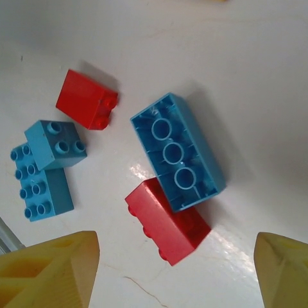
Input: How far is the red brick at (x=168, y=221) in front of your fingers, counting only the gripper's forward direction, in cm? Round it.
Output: 4
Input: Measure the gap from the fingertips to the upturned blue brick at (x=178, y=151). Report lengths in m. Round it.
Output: 0.07
